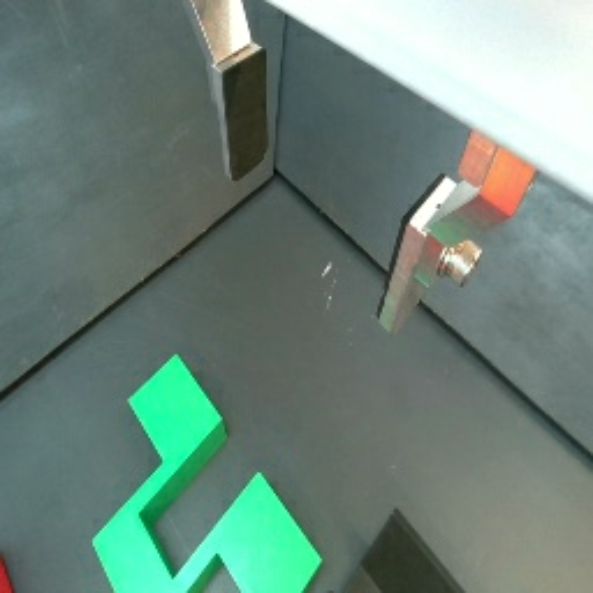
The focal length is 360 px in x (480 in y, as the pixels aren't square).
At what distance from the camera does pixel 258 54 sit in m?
0.158

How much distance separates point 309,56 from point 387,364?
27.7cm

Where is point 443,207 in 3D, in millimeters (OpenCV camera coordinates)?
(47, -21, 111)

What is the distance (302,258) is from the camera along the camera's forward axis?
0.383m

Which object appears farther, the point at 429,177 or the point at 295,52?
the point at 295,52

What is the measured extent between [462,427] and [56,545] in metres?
0.317

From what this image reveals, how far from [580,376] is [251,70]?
0.304 meters

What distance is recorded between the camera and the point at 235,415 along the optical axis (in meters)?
0.302

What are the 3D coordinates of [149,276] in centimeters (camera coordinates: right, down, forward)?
(-14.3, -1.7, 37.0)

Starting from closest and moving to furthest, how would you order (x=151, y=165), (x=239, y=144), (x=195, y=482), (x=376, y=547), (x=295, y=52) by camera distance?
(x=239, y=144), (x=376, y=547), (x=195, y=482), (x=151, y=165), (x=295, y=52)

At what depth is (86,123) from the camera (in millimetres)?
326

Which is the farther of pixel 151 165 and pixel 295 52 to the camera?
pixel 295 52

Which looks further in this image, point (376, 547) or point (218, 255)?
point (218, 255)

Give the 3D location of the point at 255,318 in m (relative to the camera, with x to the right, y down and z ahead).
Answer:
(-0.032, 0.014, 0.348)

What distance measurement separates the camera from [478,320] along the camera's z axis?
32.4 centimetres

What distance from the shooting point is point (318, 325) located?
13.56 inches

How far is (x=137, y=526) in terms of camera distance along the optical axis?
0.235 m

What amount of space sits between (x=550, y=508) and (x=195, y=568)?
0.259m

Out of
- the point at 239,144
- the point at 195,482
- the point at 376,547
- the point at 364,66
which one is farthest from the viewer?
the point at 364,66

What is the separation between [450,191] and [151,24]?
34.8 cm

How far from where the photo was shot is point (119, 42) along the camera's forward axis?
33.8 cm

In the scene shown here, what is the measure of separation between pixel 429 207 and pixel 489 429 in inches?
9.56

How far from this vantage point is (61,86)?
0.315 meters
